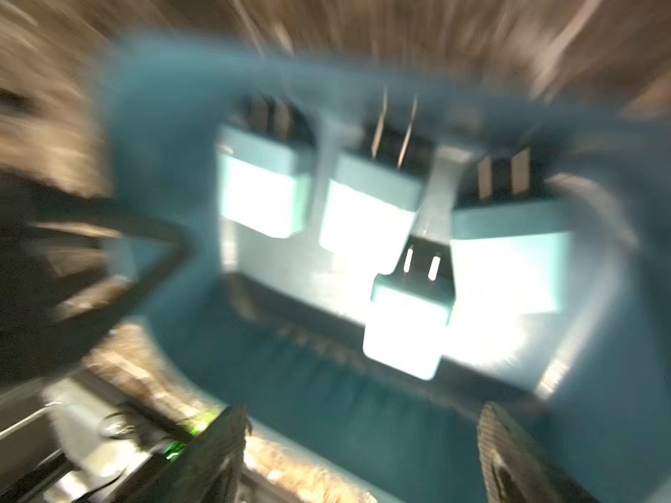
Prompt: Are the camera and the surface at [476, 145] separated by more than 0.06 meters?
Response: yes

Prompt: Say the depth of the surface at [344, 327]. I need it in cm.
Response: 18.9 centimeters

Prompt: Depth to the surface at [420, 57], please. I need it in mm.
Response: 128 millimeters

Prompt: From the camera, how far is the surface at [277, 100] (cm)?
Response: 14.8 centimeters

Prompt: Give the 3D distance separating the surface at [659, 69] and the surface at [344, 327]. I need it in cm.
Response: 18.4 centimeters

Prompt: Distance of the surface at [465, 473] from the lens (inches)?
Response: 5.5 inches

